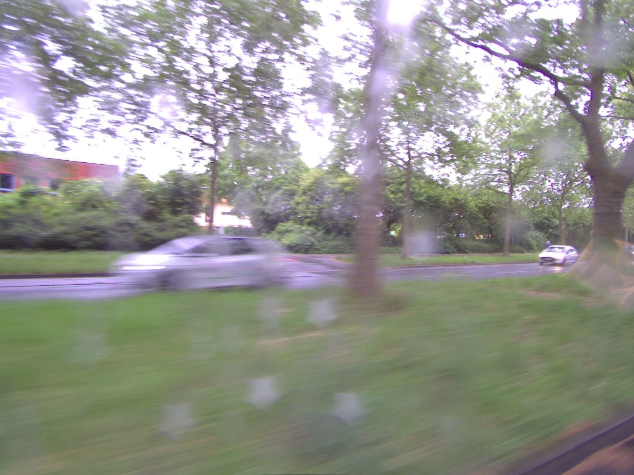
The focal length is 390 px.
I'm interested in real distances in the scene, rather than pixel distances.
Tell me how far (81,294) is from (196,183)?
71.7 feet

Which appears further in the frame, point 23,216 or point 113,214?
point 113,214

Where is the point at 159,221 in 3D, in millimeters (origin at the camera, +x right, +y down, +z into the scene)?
(-9810, -957, 24075)

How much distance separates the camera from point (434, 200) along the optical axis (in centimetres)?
3370

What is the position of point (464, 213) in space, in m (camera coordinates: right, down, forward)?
(15.74, -2.50, 42.14)

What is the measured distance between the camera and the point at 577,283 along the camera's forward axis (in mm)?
9070

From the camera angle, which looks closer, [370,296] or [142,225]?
[370,296]

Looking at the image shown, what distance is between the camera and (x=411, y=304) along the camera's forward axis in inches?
215

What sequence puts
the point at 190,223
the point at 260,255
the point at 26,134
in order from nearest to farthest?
the point at 260,255 < the point at 26,134 < the point at 190,223

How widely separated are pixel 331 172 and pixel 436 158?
7.55 metres

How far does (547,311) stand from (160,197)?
24.1m

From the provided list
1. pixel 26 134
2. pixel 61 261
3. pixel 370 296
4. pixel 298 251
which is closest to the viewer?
pixel 370 296

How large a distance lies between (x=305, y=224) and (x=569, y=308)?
24.8m

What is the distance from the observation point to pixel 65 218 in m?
20.5

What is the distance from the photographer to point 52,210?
20970 millimetres

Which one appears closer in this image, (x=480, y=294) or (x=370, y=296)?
(x=370, y=296)

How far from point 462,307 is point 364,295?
127 centimetres

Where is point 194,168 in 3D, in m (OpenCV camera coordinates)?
(-8.19, -4.39, 25.81)

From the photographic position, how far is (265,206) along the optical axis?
3446 centimetres

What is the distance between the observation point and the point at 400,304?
5515 mm

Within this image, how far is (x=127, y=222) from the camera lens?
2186 centimetres

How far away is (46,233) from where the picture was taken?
19054 mm

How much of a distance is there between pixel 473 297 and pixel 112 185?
23.9 m
